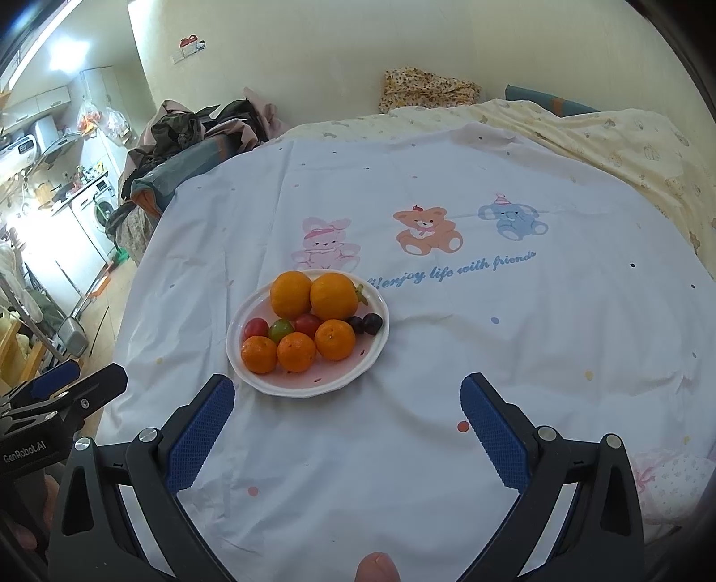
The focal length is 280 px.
Which is further off, the point at column 433, row 351 or the point at column 151, row 166?
Options: the point at column 151, row 166 | the point at column 433, row 351
=> the point at column 151, row 166
Looking at this photo, what's the depth of the point at column 333, row 387?
Options: 254 mm | 138 mm | 75 mm
=> 254 mm
Work out how far the point at column 333, row 387 is from the point at column 431, row 289.
Options: 178 mm | 278 mm | 113 mm
=> 178 mm
Depth to the point at column 378, row 249, please.
Options: 207 mm | 417 mm
=> 417 mm
For this image, determine the depth of the point at column 381, row 335.
Options: 158 mm | 300 mm
=> 300 mm
The point at column 553, row 138 and the point at column 431, row 289: which one is nearer to the camera?
Options: the point at column 431, row 289 | the point at column 553, row 138
=> the point at column 431, row 289
How far are the point at column 553, row 138 and the point at column 433, row 351 from each other?
Options: 818 mm | 384 mm | 1740 mm
=> 818 mm
